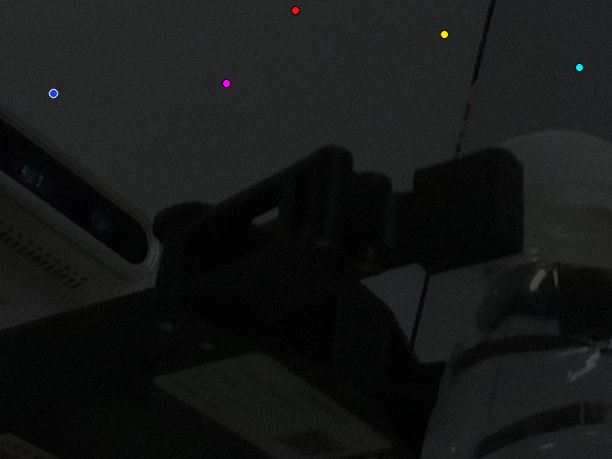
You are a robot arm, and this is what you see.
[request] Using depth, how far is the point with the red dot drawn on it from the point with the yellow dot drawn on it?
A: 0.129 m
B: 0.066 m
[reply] A
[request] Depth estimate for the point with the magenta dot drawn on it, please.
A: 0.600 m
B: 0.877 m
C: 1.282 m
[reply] B
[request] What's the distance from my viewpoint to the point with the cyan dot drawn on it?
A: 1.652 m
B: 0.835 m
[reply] B
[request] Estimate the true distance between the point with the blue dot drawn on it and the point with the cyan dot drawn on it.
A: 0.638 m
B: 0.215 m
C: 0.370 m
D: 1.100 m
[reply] C
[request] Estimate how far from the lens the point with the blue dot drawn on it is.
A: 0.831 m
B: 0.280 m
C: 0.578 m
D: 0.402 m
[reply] A
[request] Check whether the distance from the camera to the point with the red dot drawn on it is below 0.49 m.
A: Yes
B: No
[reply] B
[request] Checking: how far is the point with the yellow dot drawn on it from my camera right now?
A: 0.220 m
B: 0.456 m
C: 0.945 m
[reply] C
